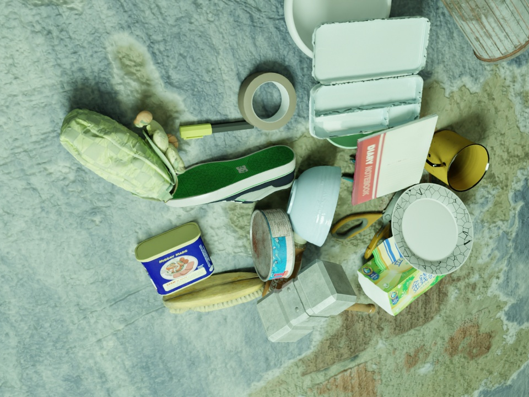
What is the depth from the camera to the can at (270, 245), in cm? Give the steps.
Edge pixels: (268, 209), (276, 279)
Physical size across the line of sight ~ 12.8 cm
Size in the image = sqrt((276 - 268)**2 + (279 - 209)**2) = 70 px
Focal length ~ 510 px
Depth = focal length * physical size / size in the image = 510 * 12.8 / 70 = 93.3 cm
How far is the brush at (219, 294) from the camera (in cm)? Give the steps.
Edge pixels: (164, 305), (262, 281)
Physical size across the line of sight ~ 19.3 cm
Size in the image = sqrt((262 - 164)**2 + (305 - 281)**2) = 101 px
Depth = focal length * physical size / size in the image = 510 * 19.3 / 101 = 97.5 cm
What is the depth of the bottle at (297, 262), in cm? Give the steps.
Edge pixels: (298, 234), (263, 296)
Physical size across the line of sight ~ 14.0 cm
Size in the image = sqrt((298 - 263)**2 + (296 - 234)**2) = 71 px
Depth = focal length * physical size / size in the image = 510 * 14.0 / 71 = 100.6 cm
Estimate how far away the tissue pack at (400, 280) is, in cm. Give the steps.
Edge pixels: (373, 250), (426, 291)
Physical size across the line of sight ~ 14.1 cm
Size in the image = sqrt((426 - 373)**2 + (291 - 250)**2) = 67 px
Depth = focal length * physical size / size in the image = 510 * 14.1 / 67 = 107.3 cm
